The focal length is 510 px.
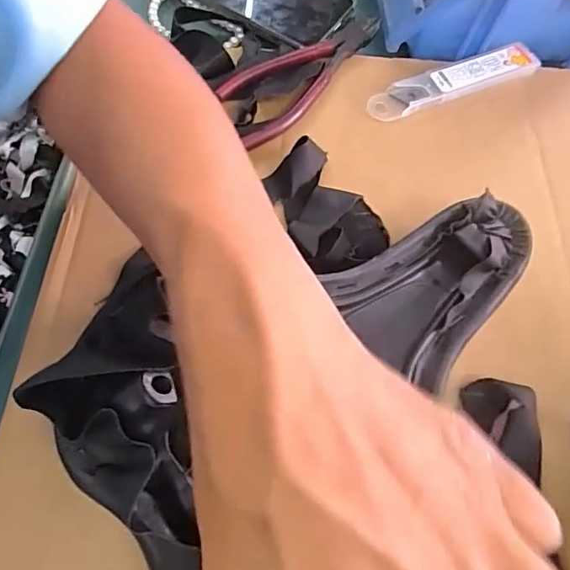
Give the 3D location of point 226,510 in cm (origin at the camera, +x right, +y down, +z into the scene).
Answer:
(-1.6, 5.5, 14.1)

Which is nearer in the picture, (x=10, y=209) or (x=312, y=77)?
(x=312, y=77)

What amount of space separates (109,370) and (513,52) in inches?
13.66

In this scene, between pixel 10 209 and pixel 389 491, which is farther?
pixel 10 209

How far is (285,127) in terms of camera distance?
0.329 m

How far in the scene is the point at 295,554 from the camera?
0.450ft

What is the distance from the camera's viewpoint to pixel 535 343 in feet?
1.066

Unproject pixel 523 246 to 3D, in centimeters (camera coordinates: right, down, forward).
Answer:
(12.2, -2.3, 28.5)

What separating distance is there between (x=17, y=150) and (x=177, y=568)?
1036 mm

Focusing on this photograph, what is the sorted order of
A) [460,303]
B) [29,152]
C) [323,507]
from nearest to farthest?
[323,507] → [460,303] → [29,152]

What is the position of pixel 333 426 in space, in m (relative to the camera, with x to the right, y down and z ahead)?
(0.011, 0.033, 0.138)

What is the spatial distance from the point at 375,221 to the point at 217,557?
0.207 metres

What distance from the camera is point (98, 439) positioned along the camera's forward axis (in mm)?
213

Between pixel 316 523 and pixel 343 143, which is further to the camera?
pixel 343 143

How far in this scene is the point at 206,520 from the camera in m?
0.148

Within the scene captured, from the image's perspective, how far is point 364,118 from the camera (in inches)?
13.57

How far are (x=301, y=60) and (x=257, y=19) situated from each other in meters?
0.059

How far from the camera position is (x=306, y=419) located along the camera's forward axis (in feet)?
0.443

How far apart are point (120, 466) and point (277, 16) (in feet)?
1.069

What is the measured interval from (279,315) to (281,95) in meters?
0.235

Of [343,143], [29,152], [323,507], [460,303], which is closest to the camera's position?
[323,507]

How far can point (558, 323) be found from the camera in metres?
0.342

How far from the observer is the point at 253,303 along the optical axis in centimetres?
14.0
